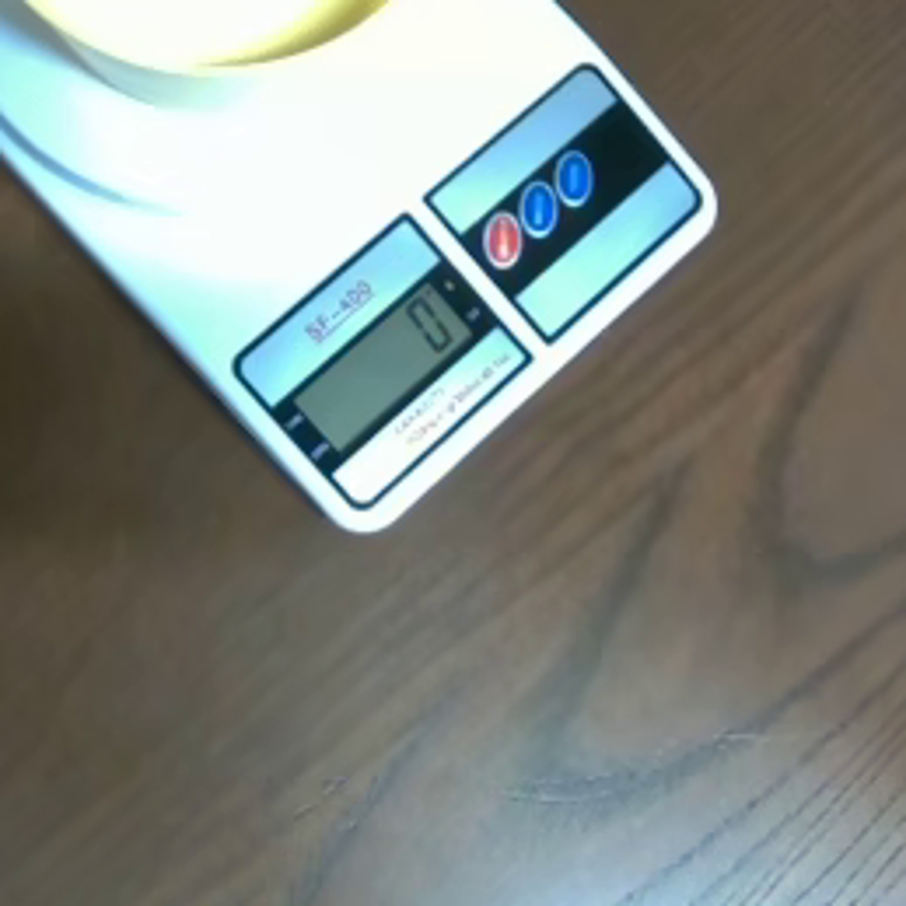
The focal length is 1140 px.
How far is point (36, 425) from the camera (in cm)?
32.5
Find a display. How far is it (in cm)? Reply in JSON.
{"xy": [421, 334], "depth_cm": 32.0}
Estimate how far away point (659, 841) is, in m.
0.32
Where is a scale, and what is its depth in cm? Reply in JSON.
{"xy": [383, 232], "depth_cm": 31.9}
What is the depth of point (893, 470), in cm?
34.6
